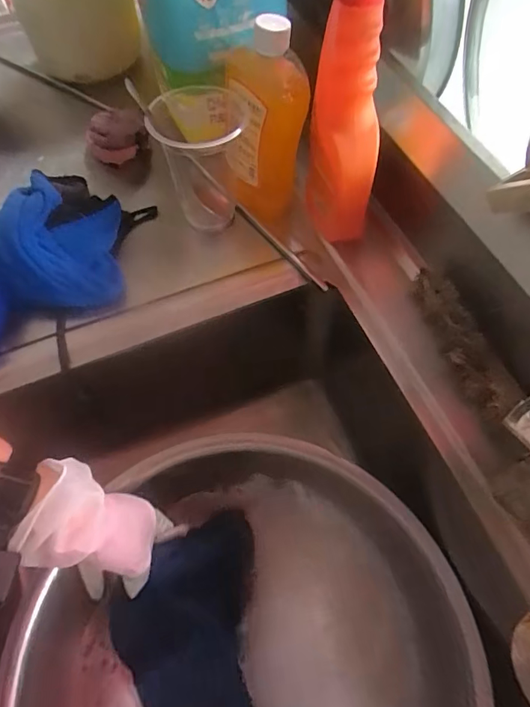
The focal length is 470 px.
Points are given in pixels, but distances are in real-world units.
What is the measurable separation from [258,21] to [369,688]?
1.950 ft

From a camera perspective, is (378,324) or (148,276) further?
(148,276)

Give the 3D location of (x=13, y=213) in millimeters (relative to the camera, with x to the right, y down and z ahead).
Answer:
(-227, -127, 414)

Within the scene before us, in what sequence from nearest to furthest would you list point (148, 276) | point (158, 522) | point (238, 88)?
point (238, 88), point (158, 522), point (148, 276)

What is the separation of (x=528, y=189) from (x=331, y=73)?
0.173 meters

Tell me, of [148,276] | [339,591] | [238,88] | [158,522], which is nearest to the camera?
[238,88]

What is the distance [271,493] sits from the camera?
1.797 ft

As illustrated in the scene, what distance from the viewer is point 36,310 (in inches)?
16.24

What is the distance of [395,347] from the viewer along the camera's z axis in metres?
0.409

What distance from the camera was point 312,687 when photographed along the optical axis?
1.550 feet

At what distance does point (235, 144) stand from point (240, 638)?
0.484 m

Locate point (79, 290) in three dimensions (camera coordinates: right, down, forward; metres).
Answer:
(-0.166, -0.057, 0.414)

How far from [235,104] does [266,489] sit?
40.4cm

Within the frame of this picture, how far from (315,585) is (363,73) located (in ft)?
1.591

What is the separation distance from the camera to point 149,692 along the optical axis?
0.463 meters

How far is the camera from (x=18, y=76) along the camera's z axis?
2.049 ft

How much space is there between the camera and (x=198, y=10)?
38.6cm

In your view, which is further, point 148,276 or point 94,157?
point 148,276

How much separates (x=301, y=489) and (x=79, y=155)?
18.20 inches

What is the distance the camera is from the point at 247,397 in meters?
0.626

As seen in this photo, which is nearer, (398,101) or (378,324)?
(378,324)

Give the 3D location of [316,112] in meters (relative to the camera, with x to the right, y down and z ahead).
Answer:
(0.044, -0.205, 0.385)

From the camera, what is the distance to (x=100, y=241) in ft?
1.426
